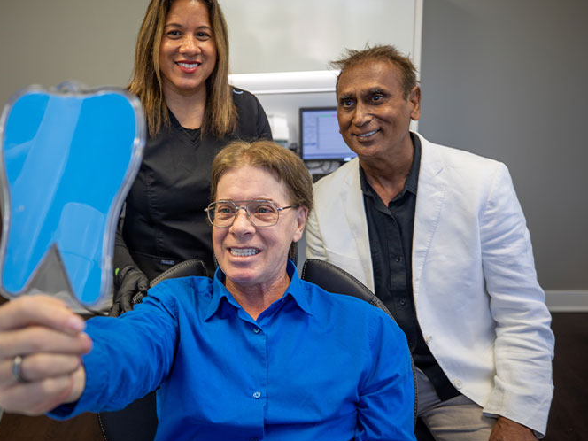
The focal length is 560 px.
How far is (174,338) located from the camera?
3.76 feet

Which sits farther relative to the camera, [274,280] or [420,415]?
[420,415]

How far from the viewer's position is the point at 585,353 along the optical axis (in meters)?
3.15

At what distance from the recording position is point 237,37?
10.0 feet

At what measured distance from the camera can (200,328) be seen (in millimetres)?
1177

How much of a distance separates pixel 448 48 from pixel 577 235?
56.3 inches

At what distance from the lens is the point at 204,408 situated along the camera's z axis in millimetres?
1109

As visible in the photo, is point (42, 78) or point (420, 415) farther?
point (42, 78)

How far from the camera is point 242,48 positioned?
121 inches

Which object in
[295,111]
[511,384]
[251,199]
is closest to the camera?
[251,199]

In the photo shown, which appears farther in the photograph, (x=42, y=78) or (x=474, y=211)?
(x=42, y=78)

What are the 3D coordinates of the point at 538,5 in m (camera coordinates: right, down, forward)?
(1.43, -1.26, 3.34)

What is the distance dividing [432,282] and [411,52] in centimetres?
184

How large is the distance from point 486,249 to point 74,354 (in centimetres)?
127

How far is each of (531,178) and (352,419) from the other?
2.80m

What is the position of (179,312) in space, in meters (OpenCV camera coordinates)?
(-0.24, 0.20, 1.18)

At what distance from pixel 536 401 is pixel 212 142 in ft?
3.63

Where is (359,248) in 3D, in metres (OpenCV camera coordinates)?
(0.19, 0.08, 1.67)

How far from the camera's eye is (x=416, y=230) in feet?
5.32

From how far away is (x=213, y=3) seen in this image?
5.14ft

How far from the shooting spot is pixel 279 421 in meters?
1.14

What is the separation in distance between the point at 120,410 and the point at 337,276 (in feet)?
1.96

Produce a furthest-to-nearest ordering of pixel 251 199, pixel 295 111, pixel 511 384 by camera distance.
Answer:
pixel 295 111, pixel 511 384, pixel 251 199
